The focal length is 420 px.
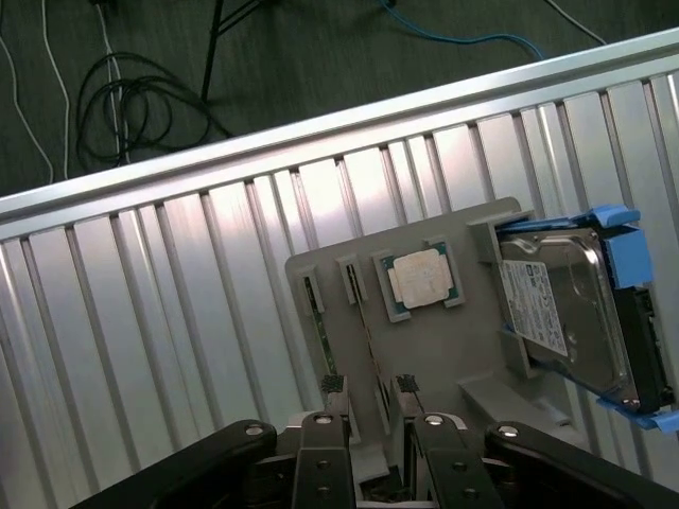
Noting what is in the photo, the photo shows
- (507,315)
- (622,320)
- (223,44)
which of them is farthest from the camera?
(223,44)

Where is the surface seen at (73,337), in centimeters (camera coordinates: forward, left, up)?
(36.0, 23.0, -6.8)

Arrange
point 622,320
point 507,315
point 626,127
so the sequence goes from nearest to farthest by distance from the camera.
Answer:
1. point 622,320
2. point 507,315
3. point 626,127

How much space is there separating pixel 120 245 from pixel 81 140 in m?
1.080

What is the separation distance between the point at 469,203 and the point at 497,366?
5.63 inches

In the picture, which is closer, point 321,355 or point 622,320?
point 622,320

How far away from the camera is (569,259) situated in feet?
0.762

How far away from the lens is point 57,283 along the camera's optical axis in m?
0.359

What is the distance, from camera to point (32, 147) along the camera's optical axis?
47.93 inches

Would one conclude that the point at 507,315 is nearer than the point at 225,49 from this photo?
Yes

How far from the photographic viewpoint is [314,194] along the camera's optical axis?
361 mm

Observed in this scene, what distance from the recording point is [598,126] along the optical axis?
0.365 meters

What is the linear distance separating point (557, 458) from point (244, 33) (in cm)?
134.5

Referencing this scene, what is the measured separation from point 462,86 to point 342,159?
0.122 meters

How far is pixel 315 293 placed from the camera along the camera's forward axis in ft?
1.088

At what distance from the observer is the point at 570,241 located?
0.747 ft

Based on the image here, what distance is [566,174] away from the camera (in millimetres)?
365

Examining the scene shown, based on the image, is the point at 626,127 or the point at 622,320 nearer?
the point at 622,320

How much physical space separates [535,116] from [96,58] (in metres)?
1.308

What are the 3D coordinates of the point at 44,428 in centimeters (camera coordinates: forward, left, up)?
(36.1, 25.7, -14.8)

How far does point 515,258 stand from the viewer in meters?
0.300

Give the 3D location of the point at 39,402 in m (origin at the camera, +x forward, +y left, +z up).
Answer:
(0.361, 0.261, -0.125)

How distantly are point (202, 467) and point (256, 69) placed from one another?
1.275 m
